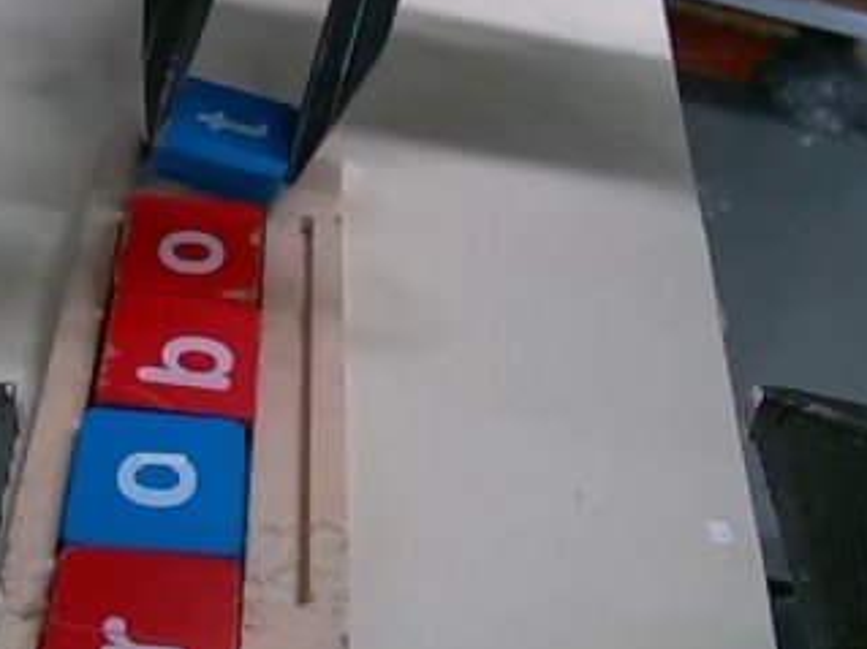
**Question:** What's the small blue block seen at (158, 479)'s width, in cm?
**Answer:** I'd estimate 3.1 cm.

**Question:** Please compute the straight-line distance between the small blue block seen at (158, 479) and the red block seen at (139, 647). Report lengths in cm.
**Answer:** I get 3.3 cm.

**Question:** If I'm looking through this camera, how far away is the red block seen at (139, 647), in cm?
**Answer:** The red block seen at (139, 647) sits about 17.3 cm away.

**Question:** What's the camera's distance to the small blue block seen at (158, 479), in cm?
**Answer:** 19.6 cm.

